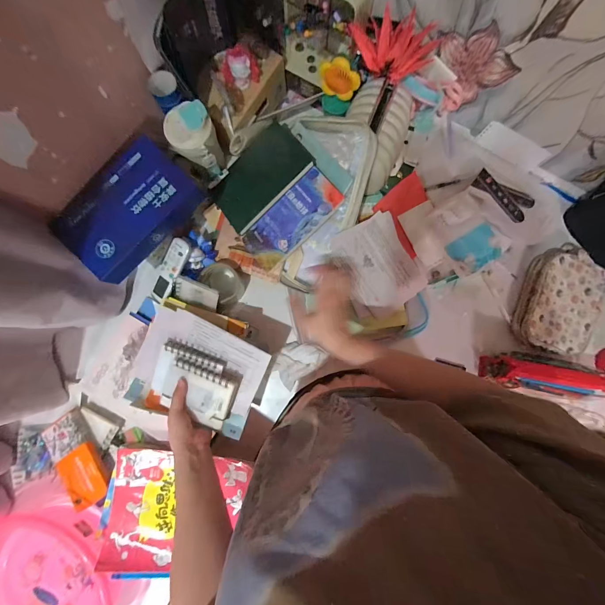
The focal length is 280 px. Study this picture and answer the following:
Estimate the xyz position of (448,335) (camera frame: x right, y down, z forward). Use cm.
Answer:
(33.1, 7.6, 63.4)

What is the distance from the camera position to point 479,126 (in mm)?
644

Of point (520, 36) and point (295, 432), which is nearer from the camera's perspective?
point (295, 432)

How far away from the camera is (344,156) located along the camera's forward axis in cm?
53.2

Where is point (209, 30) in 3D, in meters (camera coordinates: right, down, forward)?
(-0.176, -0.514, 0.528)

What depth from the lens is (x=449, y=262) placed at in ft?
2.081

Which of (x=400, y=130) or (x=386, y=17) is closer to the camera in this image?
(x=386, y=17)

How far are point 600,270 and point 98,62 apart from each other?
3.328ft

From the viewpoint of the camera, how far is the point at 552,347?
1.897ft

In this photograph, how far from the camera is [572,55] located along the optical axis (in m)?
0.454

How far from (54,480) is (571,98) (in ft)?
4.208

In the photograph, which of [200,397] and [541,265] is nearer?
[200,397]

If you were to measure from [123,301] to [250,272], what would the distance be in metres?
0.304

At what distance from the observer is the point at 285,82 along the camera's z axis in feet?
2.135

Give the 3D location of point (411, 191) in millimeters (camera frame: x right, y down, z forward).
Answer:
(246, -250, 631)

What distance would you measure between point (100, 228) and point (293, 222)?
35.6 cm

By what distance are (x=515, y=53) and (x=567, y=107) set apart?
14.2 cm

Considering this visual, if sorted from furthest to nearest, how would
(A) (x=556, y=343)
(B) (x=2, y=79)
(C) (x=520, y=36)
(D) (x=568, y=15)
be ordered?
(A) (x=556, y=343), (C) (x=520, y=36), (D) (x=568, y=15), (B) (x=2, y=79)

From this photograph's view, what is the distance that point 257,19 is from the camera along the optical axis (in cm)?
55.4

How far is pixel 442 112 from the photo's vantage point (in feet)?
2.070

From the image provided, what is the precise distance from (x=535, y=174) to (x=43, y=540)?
1339 mm

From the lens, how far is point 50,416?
0.685 m

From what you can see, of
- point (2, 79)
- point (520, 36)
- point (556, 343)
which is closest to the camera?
point (2, 79)
